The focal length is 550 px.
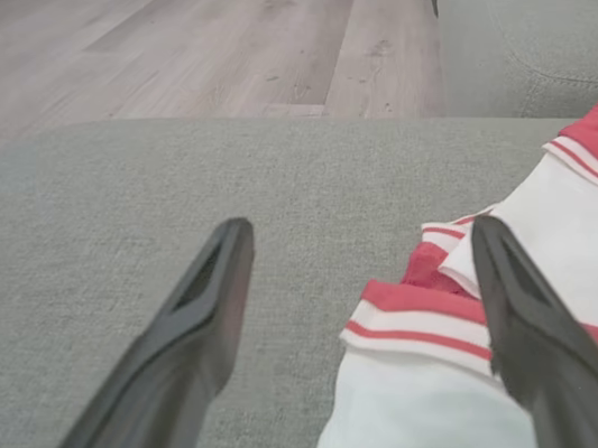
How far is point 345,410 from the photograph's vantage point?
165mm

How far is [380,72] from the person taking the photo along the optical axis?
135.2 centimetres

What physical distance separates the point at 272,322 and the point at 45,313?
0.10 metres

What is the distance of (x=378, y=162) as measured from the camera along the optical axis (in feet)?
1.02

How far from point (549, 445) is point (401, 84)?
1.29m

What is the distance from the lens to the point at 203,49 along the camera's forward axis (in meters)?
1.55

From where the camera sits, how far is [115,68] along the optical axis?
146.4 centimetres

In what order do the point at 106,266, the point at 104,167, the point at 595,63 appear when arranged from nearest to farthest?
the point at 106,266 → the point at 104,167 → the point at 595,63

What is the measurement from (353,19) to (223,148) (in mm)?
1496

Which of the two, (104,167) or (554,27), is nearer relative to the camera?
(104,167)

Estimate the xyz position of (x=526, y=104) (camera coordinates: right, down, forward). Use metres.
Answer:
(0.229, -0.120, 0.524)

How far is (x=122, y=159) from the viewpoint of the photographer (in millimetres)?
354

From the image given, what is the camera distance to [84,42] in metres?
1.65

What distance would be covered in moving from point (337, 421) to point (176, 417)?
103 mm

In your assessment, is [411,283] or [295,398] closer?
[295,398]

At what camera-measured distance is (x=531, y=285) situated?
3.27 inches

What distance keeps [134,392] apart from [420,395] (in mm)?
110

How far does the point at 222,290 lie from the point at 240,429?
0.12 meters

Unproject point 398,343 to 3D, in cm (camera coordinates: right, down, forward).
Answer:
(3.2, 3.8, 17.5)

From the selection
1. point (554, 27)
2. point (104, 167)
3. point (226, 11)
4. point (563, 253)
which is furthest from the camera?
point (226, 11)

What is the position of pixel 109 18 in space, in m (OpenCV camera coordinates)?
(-0.615, -0.675, 1.827)

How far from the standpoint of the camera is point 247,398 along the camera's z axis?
0.630 ft
